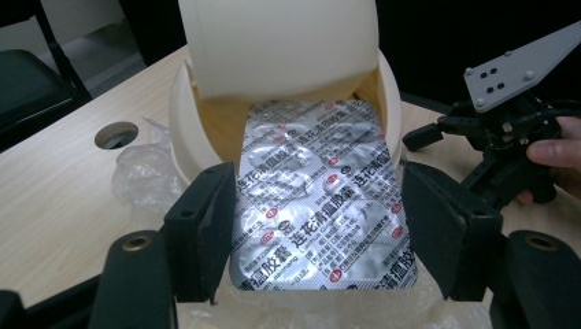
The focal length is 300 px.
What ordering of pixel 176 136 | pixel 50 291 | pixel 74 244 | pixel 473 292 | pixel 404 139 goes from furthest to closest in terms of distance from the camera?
pixel 404 139, pixel 74 244, pixel 50 291, pixel 176 136, pixel 473 292

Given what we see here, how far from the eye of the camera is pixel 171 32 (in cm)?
126.0

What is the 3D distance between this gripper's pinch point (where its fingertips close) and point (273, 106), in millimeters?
42

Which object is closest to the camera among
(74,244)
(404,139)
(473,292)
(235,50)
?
(473,292)

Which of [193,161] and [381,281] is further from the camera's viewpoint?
[193,161]

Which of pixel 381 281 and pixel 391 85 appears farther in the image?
pixel 391 85

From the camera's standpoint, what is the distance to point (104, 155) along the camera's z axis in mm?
339

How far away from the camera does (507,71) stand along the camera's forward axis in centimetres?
22.9

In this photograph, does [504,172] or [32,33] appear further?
[32,33]

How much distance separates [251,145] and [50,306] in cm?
7.3

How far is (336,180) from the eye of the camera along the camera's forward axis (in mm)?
100

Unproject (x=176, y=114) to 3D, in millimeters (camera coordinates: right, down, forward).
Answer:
(-53, -23, 139)

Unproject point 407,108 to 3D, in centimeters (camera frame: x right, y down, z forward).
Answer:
(16.2, -7.7, 41.2)

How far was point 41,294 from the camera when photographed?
0.781 ft

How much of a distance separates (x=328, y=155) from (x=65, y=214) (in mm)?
298

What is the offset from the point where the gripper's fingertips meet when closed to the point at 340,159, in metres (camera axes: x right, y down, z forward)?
(0.008, -0.009, -0.007)

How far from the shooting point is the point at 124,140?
36.0 cm

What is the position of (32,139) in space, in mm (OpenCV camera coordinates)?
(-308, -31, 352)

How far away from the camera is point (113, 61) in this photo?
5.379 feet

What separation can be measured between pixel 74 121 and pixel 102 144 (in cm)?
6.3

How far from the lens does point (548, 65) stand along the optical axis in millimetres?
209

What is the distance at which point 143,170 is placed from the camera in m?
0.189

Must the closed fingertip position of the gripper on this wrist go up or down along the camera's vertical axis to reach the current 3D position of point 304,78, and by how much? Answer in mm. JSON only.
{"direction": "up", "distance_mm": 45}

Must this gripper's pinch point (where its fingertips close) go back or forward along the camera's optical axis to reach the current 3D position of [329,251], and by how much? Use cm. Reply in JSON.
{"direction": "back", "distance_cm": 2.6}

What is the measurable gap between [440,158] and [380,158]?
286 millimetres

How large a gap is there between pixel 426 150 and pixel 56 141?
1.460 feet
